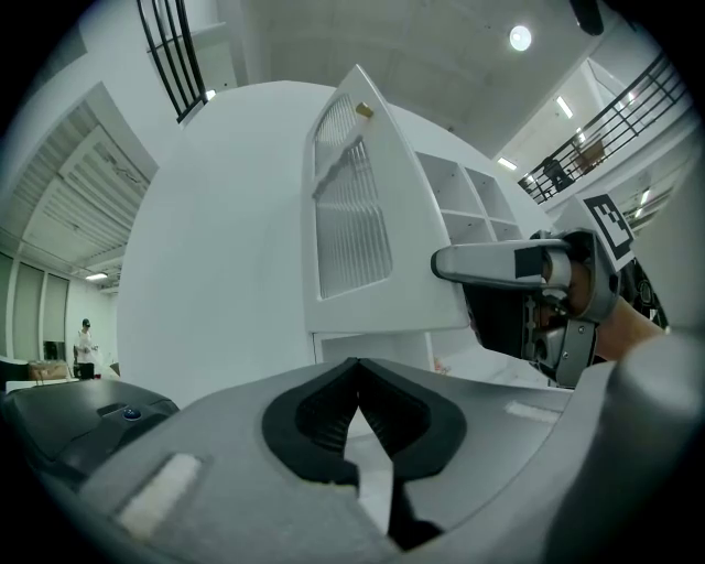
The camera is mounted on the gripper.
Give me the depth of the point at [453, 148]. A rough figure will do. Reply in plain English.
Answer: 110 cm or so.
From where this photo was taken, how far away is the point at [447, 304]? A rough figure will do. Reply in plain English.
Answer: The camera is 13 cm from the point at [447, 304].
How far are the point at [505, 323] and the point at [386, 350] from each other? A rough figure will do. Reply in plain English.
Answer: ~53 cm
Tell me the distance between the point at [216, 285] and the point at [453, 148]. A rough figure will do. Reply in plain English.
Answer: Roughly 190 cm.
Quick one: depth of the point at [216, 285]? A rough figure will do. Reply in plain English.
Answer: It's 53 cm away.
Give me the depth of the point at [272, 357]. A rough figure will do. Reply in plain English.
Answer: 51 cm.
Between the point at [505, 323] and the point at [386, 350], which is at greater depth? Reply in plain English.
Answer: The point at [386, 350], I'd say.
distance from camera to the point at [455, 167]? A rough figure will do. Reply in plain English.
Answer: Around 63 cm.
